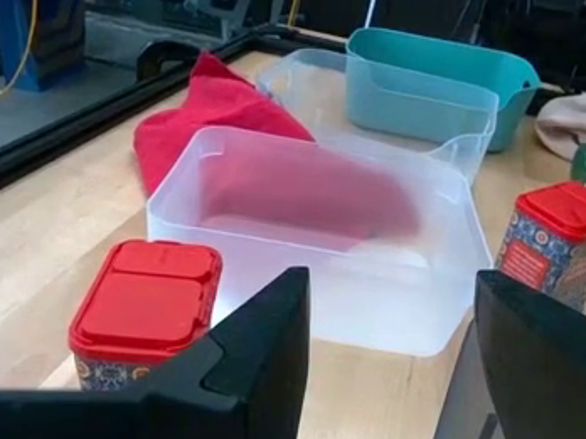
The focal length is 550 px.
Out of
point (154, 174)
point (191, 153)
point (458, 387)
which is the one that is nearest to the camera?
point (458, 387)

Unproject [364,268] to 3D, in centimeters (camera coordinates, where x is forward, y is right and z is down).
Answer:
(27.1, 3.6, 2.4)

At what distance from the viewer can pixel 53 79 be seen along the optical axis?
2.841m

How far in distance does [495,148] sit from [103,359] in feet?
1.592

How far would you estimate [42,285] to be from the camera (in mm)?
333

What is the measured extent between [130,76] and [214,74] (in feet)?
8.865

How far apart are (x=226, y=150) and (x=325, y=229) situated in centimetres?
9.1

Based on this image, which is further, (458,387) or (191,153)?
(191,153)

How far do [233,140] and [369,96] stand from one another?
230mm

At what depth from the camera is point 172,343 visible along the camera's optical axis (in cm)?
19.5

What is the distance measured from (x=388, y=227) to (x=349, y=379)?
0.131 meters

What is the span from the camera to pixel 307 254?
27.2cm

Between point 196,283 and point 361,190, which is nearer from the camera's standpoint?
point 196,283

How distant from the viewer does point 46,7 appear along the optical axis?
8.663ft

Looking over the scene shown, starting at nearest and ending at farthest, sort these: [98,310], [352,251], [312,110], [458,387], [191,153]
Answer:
[98,310] < [458,387] < [191,153] < [352,251] < [312,110]

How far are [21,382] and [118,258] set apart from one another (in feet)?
0.324

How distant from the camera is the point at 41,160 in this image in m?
0.449

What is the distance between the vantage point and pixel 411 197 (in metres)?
0.379

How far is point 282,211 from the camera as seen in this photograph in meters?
0.399

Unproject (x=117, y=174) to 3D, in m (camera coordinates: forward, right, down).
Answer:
(0.449, -0.141, -0.037)

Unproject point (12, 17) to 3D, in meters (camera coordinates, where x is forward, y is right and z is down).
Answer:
(2.565, -1.292, -0.936)

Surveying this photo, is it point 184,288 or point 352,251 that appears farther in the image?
point 352,251

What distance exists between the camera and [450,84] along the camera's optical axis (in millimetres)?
529
